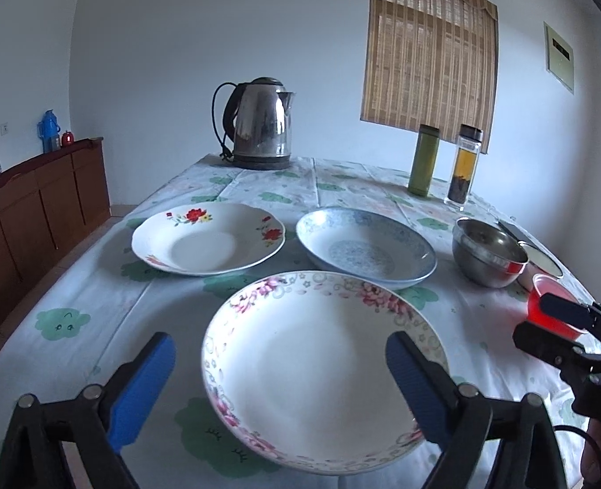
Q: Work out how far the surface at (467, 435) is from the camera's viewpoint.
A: 4.7 cm
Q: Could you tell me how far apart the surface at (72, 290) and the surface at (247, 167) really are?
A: 52.8 cm
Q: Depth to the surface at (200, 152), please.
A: 188.0 cm
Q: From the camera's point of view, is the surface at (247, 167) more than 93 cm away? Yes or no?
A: no
